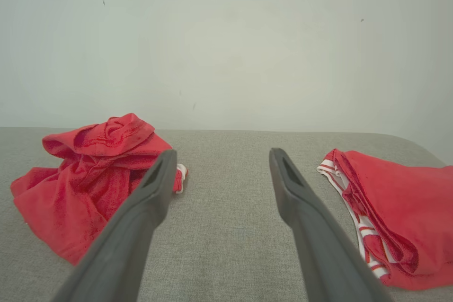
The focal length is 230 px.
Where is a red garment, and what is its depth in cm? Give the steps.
Location: (69, 197)
Edges: (34, 232), (131, 113)
Span in the image = √((131 - 34)² + (232 - 113)²) = 154 px
True span ≈ 13.7 cm
Depth = focal length · true span / span in the image = 230 · 13.7 / 154 = 20.5 cm
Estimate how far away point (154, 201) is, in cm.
8.3
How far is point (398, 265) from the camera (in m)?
0.195
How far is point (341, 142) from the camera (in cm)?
42.3
